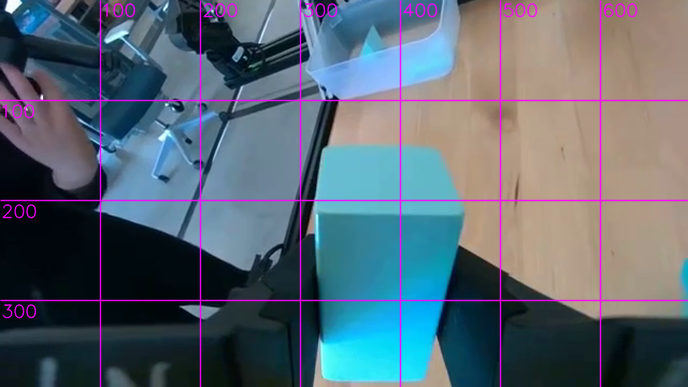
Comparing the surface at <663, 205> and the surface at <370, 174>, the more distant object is the surface at <663, 205>.
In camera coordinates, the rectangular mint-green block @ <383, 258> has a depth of 7.3 centimeters.
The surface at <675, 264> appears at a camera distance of 22.8 centimeters.
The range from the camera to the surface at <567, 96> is 32.2 centimeters.
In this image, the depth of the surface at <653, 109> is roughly 27.8 centimeters.
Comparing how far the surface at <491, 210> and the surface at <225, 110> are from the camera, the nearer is the surface at <491, 210>.
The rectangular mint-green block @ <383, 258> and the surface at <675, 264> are 26.5 centimeters apart.
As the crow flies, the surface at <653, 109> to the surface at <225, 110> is 244.8 centimeters.
